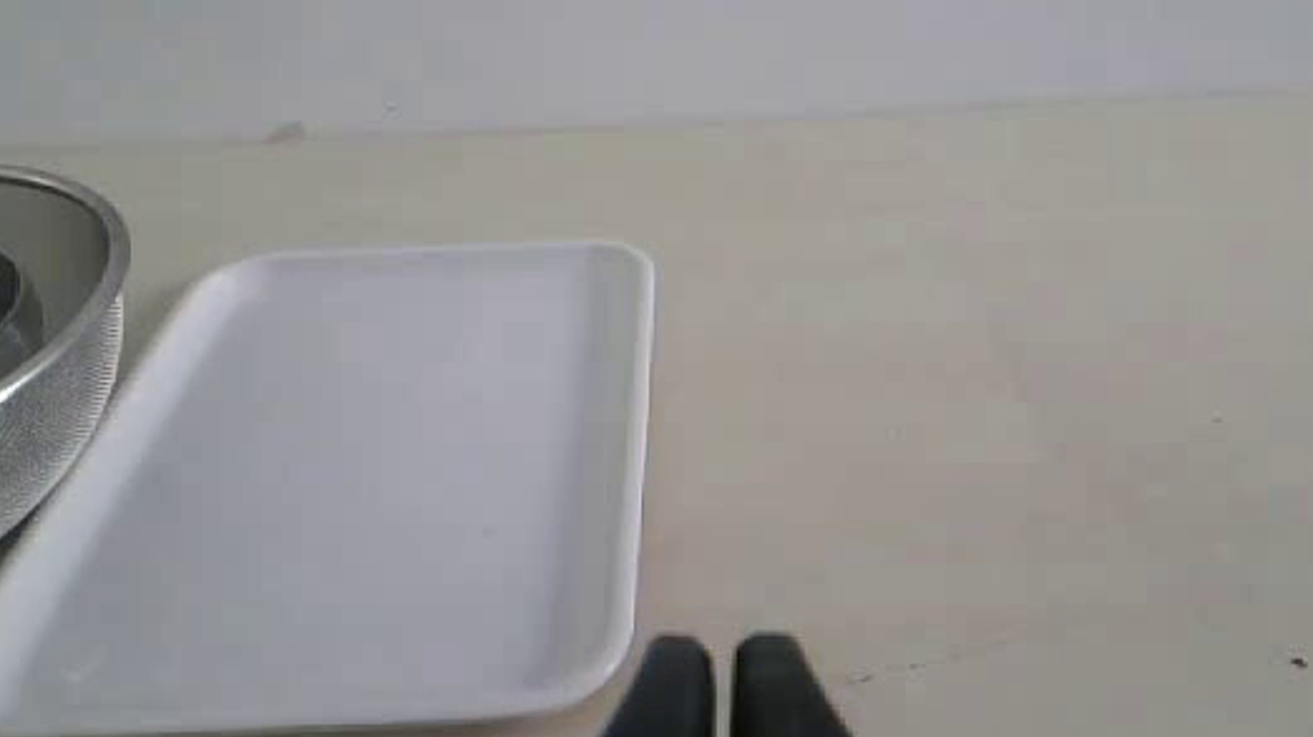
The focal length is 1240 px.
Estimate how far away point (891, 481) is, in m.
0.423
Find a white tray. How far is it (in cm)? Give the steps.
Pixel: (371, 471)
Opposite edges: (48, 501), (641, 479)
Size in pixels = √((641 - 48)² + (501 - 479)²) = 593 px
Real size ≈ 19.7 cm
Distance from the camera = focal length · real size / size in pixels = 1240 · 19.7 / 593 = 41.2 cm
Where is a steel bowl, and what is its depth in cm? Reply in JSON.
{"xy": [16, 343], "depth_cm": 38.4}
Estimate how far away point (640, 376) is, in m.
0.469
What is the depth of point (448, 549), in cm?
40.4
